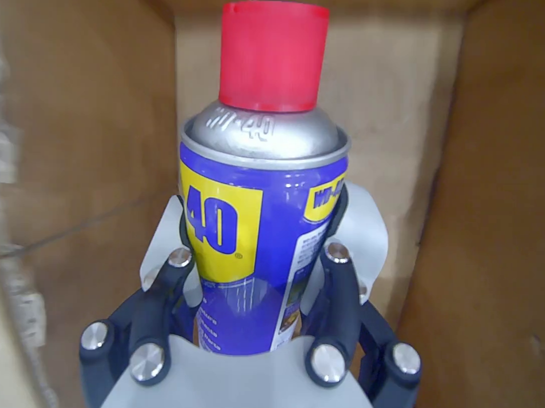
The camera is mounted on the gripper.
How far should the jaws open to grab the red cap at pixel (273, 45)? 1.3 inches
Work out how far the spray can at pixel (264, 160) is from the camera's viewpoint. 2.8 inches
Can you tell how far the red cap at pixel (273, 45) is from the camera? 2.6 inches
